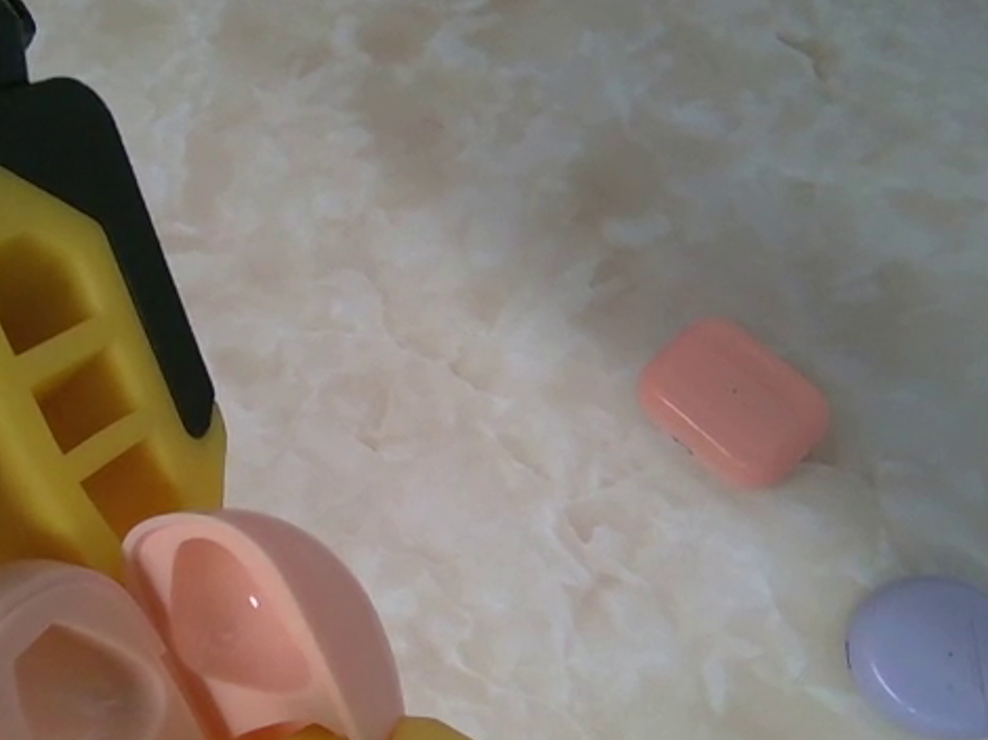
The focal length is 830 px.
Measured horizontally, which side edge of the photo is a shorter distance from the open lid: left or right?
Left.
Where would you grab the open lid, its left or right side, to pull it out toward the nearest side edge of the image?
Left.
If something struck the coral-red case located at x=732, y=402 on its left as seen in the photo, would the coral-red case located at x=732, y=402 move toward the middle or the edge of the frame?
The edge.
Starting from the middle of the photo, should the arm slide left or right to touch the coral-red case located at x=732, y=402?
Right.
